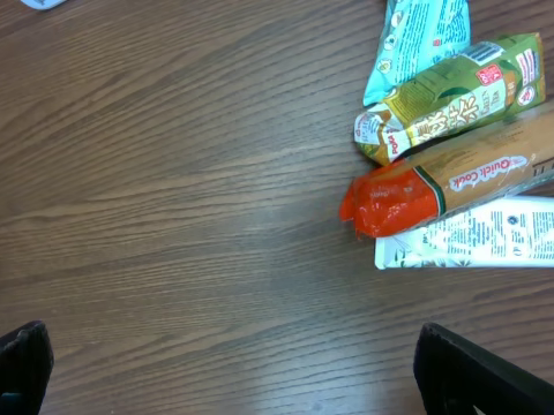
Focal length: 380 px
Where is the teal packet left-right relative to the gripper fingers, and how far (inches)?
6.2 inches right.
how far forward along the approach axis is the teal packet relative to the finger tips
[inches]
Roughly 10.5 inches.
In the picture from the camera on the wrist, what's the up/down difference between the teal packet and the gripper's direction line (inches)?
2.9 inches up.
